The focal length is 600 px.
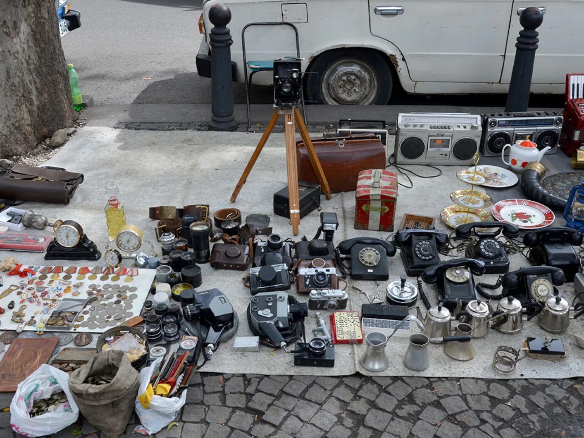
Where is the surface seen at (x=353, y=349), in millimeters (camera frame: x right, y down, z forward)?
(411, 873, 4021)

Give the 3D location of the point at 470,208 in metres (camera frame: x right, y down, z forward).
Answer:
(1.63, -0.09, 5.49)

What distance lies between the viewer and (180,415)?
3.57m

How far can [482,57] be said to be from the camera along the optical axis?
23.3 feet

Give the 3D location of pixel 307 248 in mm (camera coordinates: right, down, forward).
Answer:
(124, 238, 4872)

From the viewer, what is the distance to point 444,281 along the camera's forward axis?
14.3ft

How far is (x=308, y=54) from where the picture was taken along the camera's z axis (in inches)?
281

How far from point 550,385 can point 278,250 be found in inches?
85.1

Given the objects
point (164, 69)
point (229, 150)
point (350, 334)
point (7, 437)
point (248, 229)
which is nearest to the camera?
point (7, 437)

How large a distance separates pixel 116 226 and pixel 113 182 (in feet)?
3.02

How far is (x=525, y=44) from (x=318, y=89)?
2450 millimetres

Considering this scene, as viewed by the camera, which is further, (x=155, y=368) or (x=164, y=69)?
(x=164, y=69)

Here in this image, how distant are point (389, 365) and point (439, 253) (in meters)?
1.42

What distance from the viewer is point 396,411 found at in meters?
3.60

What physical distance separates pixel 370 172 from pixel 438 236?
0.95 meters

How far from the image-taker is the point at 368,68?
291 inches

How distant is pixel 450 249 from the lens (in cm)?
503

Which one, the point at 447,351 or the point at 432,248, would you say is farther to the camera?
the point at 432,248

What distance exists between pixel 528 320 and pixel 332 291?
55.0 inches

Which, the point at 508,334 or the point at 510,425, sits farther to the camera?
the point at 508,334

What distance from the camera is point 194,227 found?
4774 millimetres

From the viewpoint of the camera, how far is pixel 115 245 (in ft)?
16.5

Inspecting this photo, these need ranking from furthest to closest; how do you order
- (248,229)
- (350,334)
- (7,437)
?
(248,229), (350,334), (7,437)
